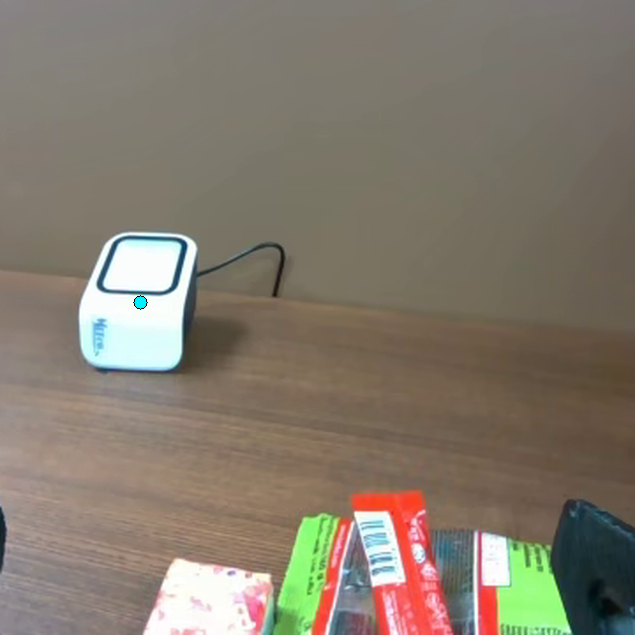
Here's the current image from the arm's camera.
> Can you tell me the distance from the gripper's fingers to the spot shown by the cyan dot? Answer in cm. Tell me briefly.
I'd put it at 40.6 centimetres.
